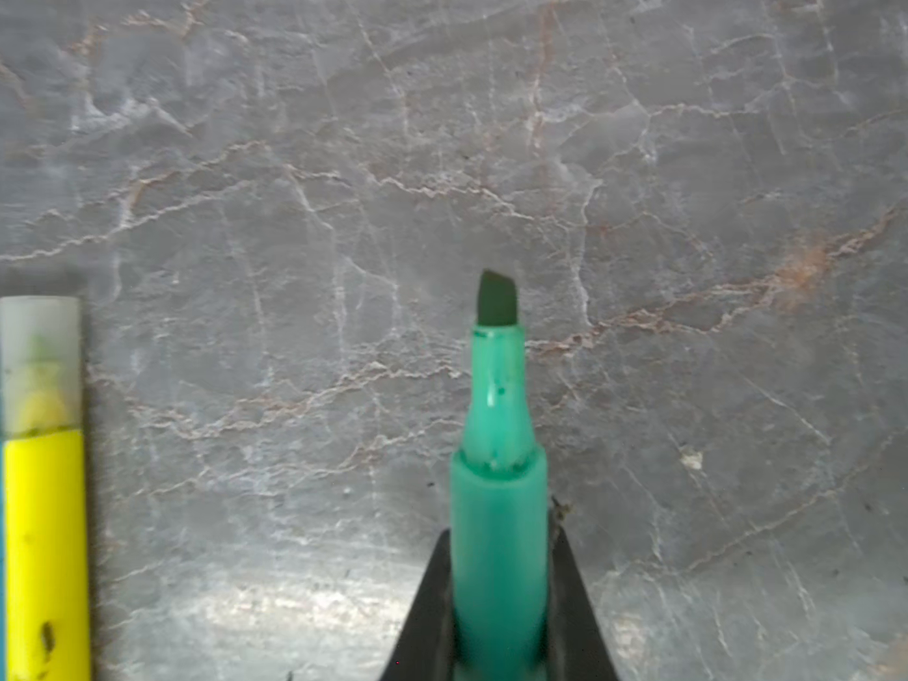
Operator: Where along the depth axis is the yellow marker at (43, 453), counting from the camera? Use mm.
Robot: around 118 millimeters
Operator: Give me the longest visible dimension of the white cap at (38, 319). Use mm.
Robot: around 35 millimeters
Operator: closest to cam between the green marker at (485, 604) and the white cap at (38, 319)?
Robot: the green marker
